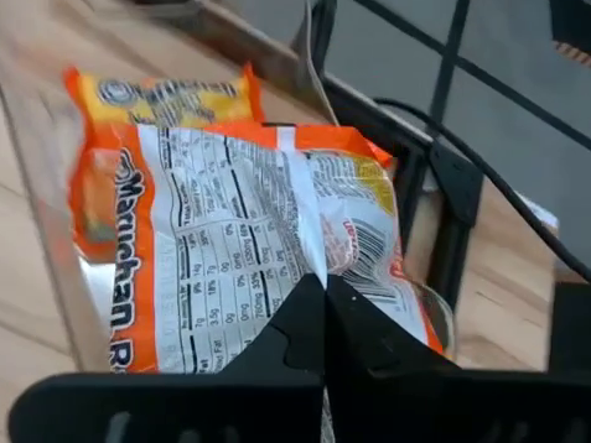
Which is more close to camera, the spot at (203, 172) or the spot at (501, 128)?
Checking the spot at (203, 172) against the spot at (501, 128), the one with less depth is the spot at (203, 172).

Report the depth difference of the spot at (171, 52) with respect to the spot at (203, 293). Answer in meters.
Seen from the camera, the spot at (171, 52) lies further off than the spot at (203, 293) by about 0.159 meters.

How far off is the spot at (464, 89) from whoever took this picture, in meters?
The spot at (464, 89) lies at roughly 1.540 meters from the camera.

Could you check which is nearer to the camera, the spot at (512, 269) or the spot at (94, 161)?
Out of the spot at (512, 269) and the spot at (94, 161), closest to the camera is the spot at (94, 161).

